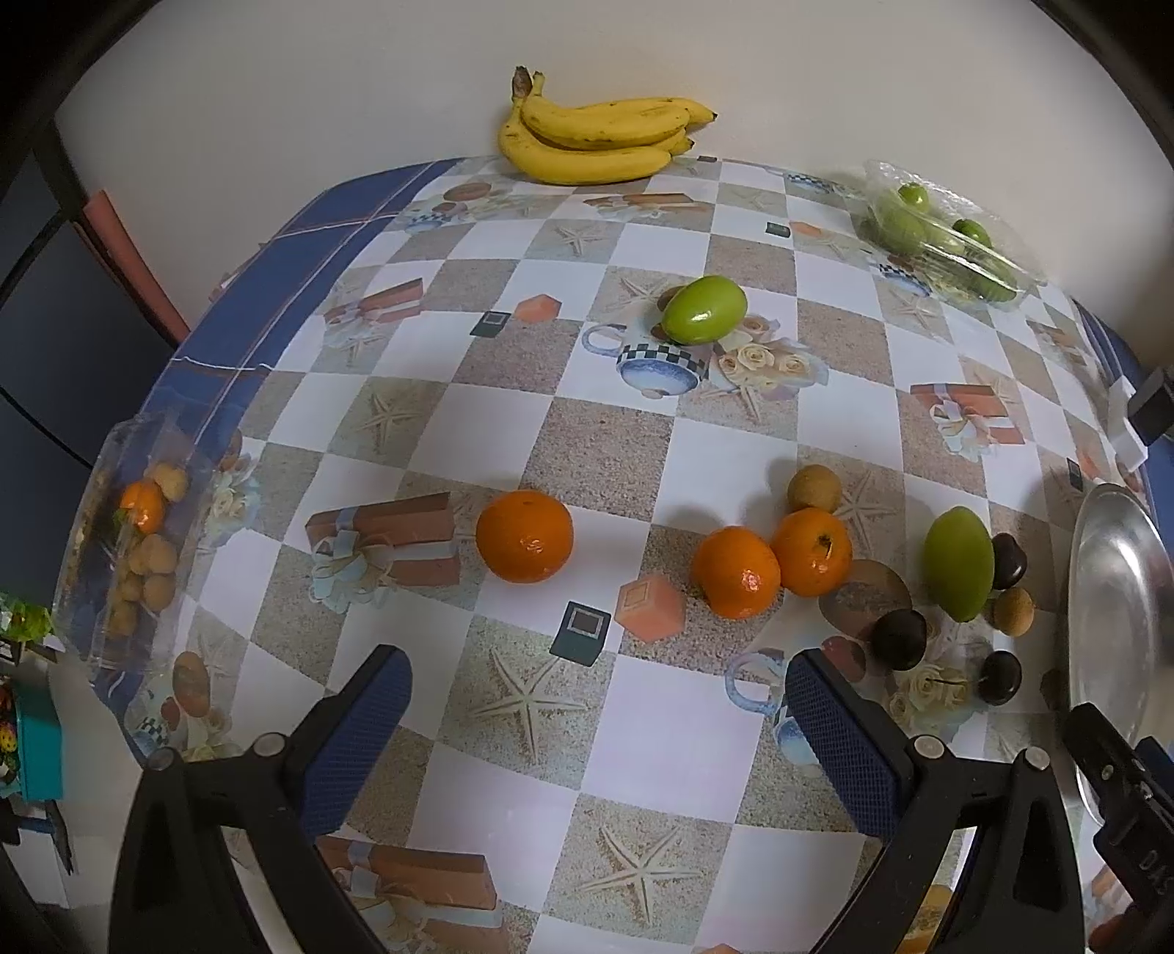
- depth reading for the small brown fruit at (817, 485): 7 inches.
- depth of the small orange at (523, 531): 7 inches.
